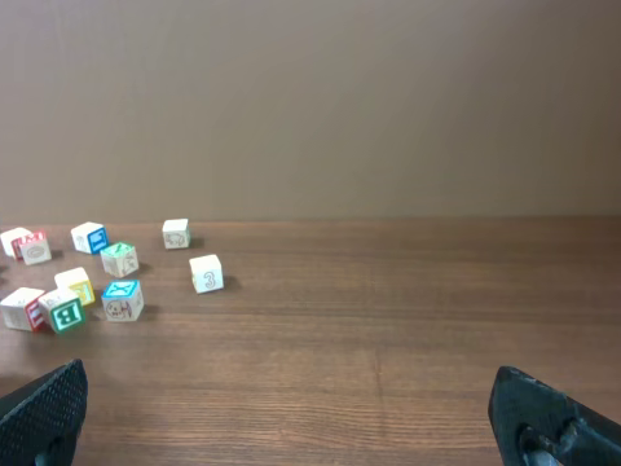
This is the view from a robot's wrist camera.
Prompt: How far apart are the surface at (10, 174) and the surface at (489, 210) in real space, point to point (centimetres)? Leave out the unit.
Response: 72.1

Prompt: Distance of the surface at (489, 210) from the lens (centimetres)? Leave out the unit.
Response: 64.8

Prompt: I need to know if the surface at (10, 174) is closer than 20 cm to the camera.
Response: No.

